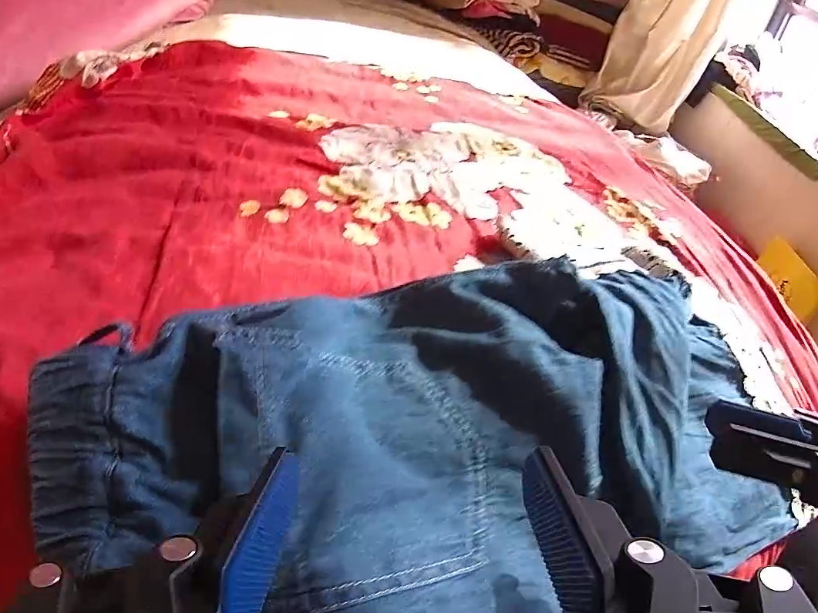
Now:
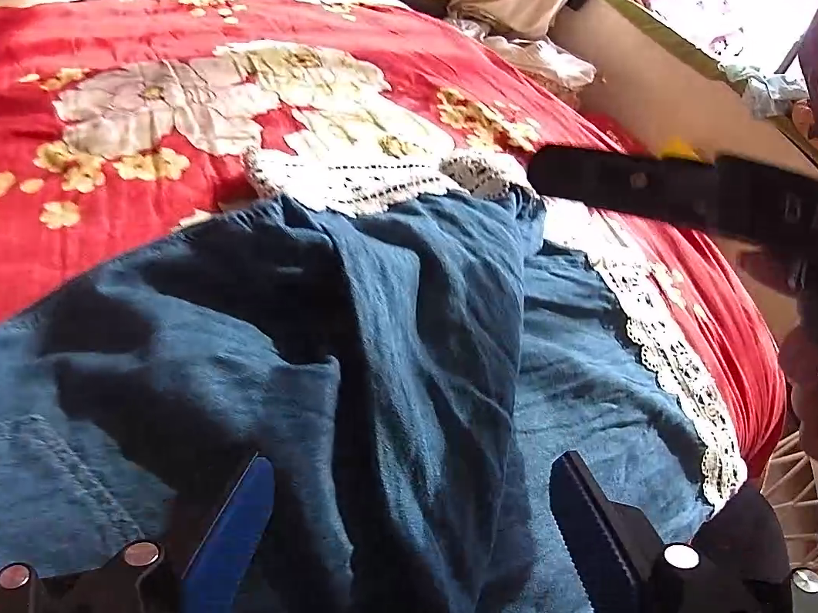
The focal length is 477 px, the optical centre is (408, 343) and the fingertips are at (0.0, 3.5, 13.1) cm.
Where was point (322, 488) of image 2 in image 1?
[593, 434]
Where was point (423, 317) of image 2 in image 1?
[636, 345]
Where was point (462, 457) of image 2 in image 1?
[661, 433]
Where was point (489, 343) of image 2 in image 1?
[674, 371]
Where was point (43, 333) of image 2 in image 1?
[392, 312]
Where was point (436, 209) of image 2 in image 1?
[632, 281]
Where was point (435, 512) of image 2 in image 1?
[648, 463]
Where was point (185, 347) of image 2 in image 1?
[525, 335]
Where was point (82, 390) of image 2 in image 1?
[442, 352]
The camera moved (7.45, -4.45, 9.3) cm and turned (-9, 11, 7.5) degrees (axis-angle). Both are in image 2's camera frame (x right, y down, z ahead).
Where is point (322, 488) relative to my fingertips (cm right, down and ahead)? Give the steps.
Same point in image 1: (593, 434)
Lens distortion: too large to triangulate
Depth by eye ≈ 13.3 cm
Right of the camera ≈ -2.5 cm
Down from the camera ≈ 4.2 cm
From the fingertips = (right, down, depth) - fingertips = (-2.5, 4.2, 13.3) - (0.0, 3.5, 13.1) = (-2.5, 0.7, 0.2) cm
Between the fingers? maybe
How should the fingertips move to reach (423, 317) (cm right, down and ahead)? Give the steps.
Same point in image 1: (636, 345)
Lens distortion: too large to triangulate
Depth by eye ≈ 18.4 cm
Right of the camera = (x - centre x) · depth / focal length = (423 - 408) · 18.4 / 477 = 0.6 cm
Down from the camera = (y - centre y) · depth / focal length = (317 - 343) · 18.4 / 477 = -1.0 cm
From the fingertips = (right, down, depth) - fingertips = (0.6, -1.0, 18.4) - (0.0, 3.5, 13.1) = (0.6, -4.5, 5.3) cm
Between the fingers? no
